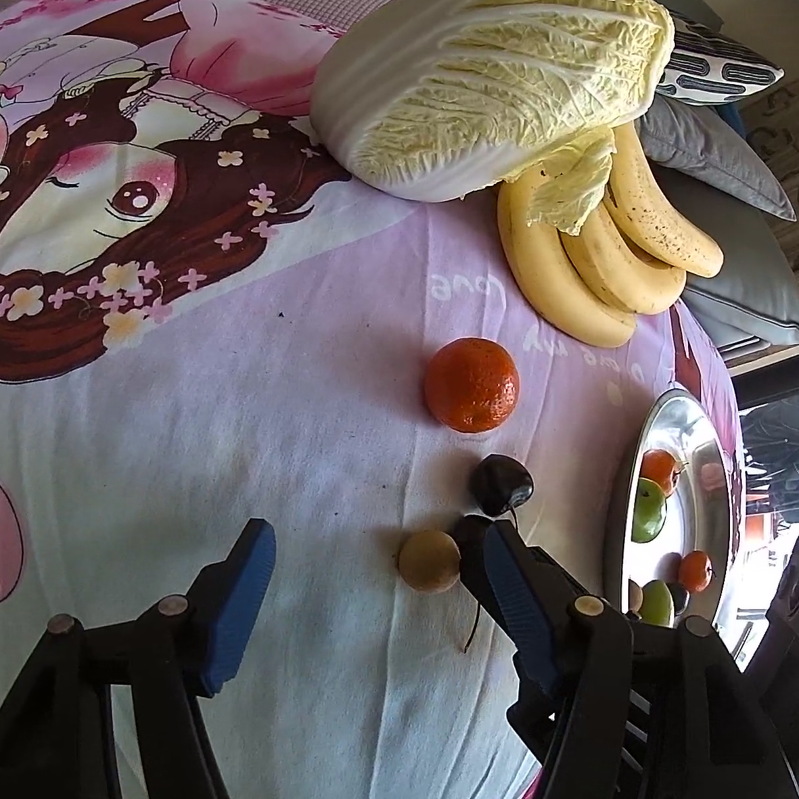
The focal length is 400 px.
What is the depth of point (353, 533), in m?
0.145
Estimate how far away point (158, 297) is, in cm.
12.8
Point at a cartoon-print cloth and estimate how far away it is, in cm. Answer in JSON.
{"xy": [312, 470], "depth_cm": 14.3}
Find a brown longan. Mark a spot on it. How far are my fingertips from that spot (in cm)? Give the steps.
Where the fingertips would meet: at (375, 528), depth ≈ 13.1 cm
Brown longan: at (430, 561), depth ≈ 14.2 cm
Ahead = object depth − fingertip depth = 14.2 − 13.1 = 1.1 cm
Right of the fingertips ≈ 2.0 cm
Down from the fingertips ≈ 1.6 cm
Straight-line distance = √(ahead² + right² + down²) = √(1.1² + 2.0² + 1.6²) = 2.8 cm
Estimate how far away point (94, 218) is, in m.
0.118
